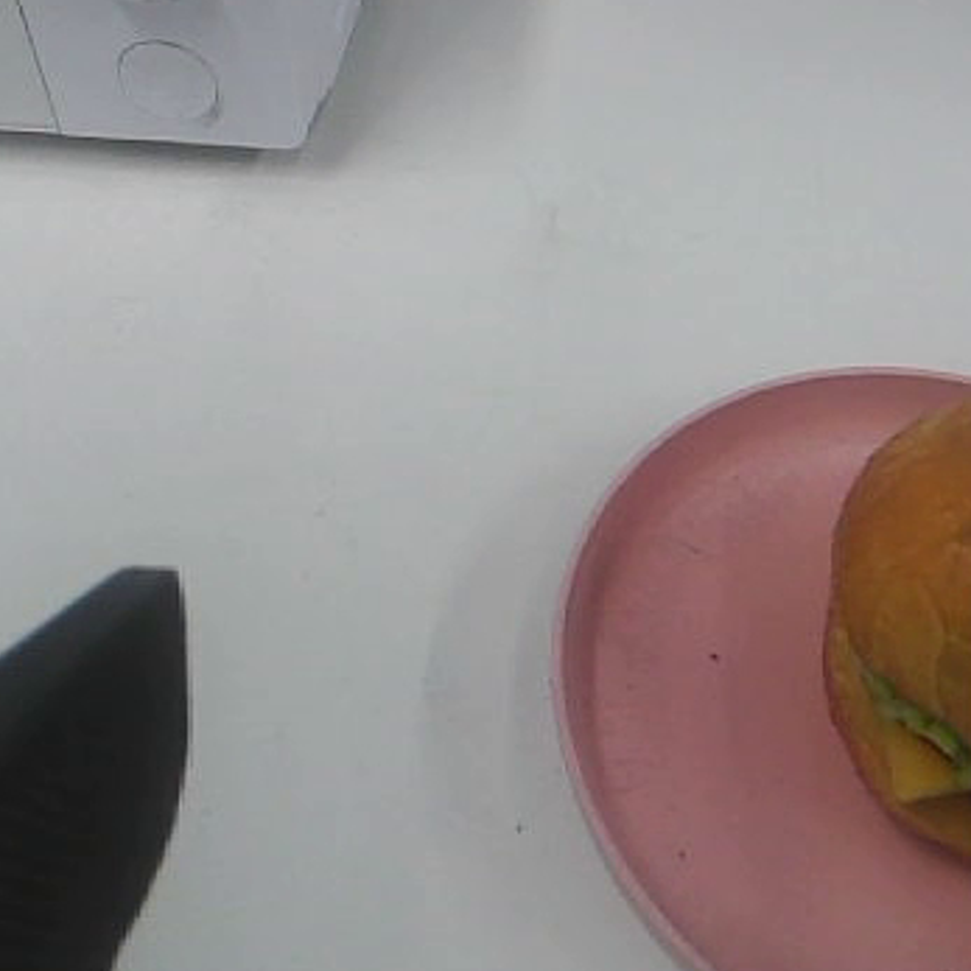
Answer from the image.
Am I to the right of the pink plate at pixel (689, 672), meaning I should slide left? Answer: no
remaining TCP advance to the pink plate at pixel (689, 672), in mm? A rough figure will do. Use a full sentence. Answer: The approach depth from the fingertips to the pink plate at pixel (689, 672) is about 224 mm.
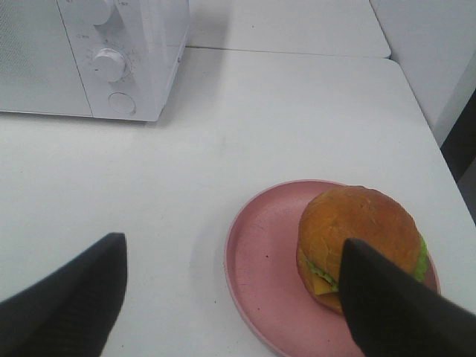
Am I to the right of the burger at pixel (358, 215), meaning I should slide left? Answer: no
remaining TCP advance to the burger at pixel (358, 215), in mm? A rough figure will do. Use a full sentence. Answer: The approach depth from the fingertips to the burger at pixel (358, 215) is about 171 mm.
